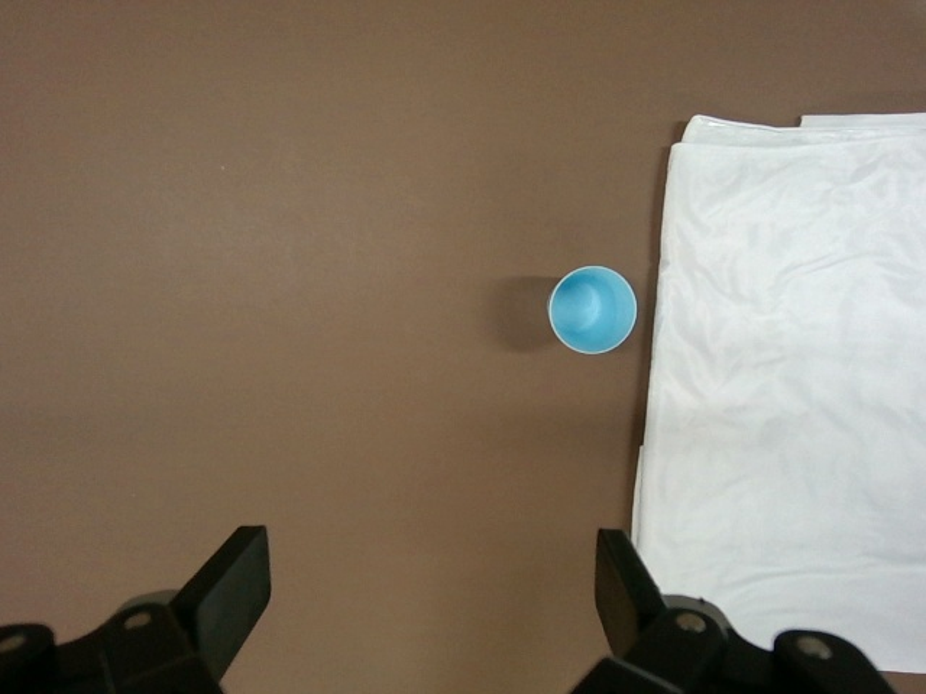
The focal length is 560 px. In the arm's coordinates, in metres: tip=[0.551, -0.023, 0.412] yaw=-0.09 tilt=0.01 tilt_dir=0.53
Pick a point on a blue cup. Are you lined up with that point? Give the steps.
Blue cup: at (593, 302)
Spot straight below the gripper: (455, 380)
Gap right in the picture ~ 0.140 m
Gap up in the picture ~ 0.077 m
Picture right, in the arm's axes = (cos(yaw), sin(yaw)) = (cos(-0.09), sin(-0.09)) = (0.996, -0.090)
Picture up, in the arm's axes = (-sin(yaw), cos(yaw)) = (0.090, 0.996)
Move = gap right * picture right + gap up * picture up = 0.140 * (0.996, -0.090) + 0.077 * (0.090, 0.996) = (0.146, 0.064) m
Goal = tip + move = (0.551, -0.023) + (0.146, 0.064) = (0.697, 0.041) m
Length of the move = sqrt(0.146**2 + 0.064**2) = 0.159 m
Lined up (within 0.02 m)? 0.159 >= 0.02, so no
